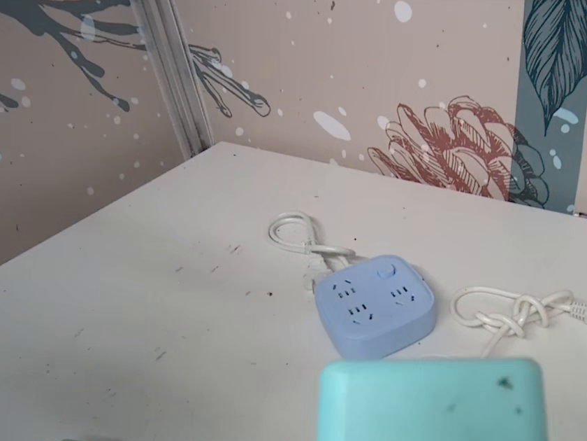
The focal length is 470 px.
Prompt: Could you estimate how far the spot at (263,52) is from the camera?
Response: 74.8 cm

Prompt: Can you tell me whether the spot at (112,232) or the spot at (276,419) is closer to the camera?
Response: the spot at (276,419)

Prompt: Is the spot at (534,316) nearer than 19 cm to the camera or not?
Response: no

Prompt: How long would a straight line from the spot at (279,437) to the spot at (276,419) be?
Response: 1.6 cm

Prompt: Depth reading at the spot at (485,411)?
Response: 7.2 cm

Prompt: Say which is more distant from the camera: the spot at (279,437) or the spot at (262,66).
Response: the spot at (262,66)

Prompt: How far is the spot at (534,316) to the spot at (485,411)?
Response: 37.3 cm

